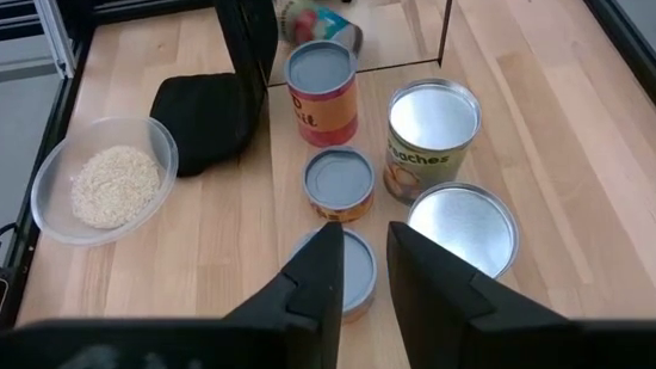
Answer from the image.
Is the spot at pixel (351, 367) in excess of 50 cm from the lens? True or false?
false
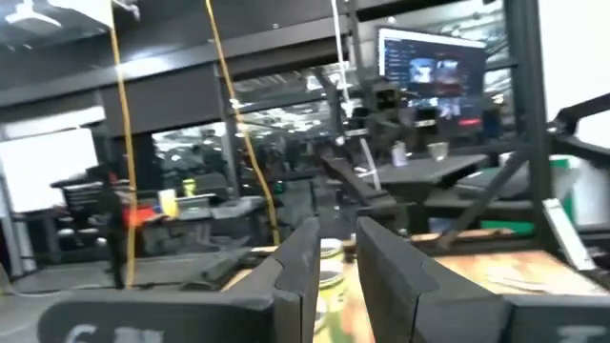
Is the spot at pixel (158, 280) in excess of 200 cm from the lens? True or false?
true
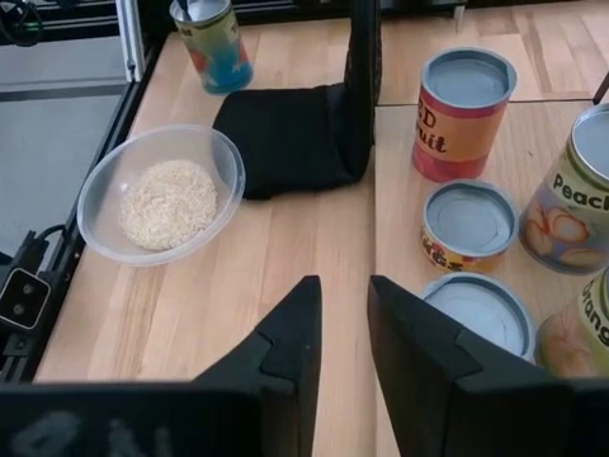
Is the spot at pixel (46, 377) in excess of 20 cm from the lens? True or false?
true
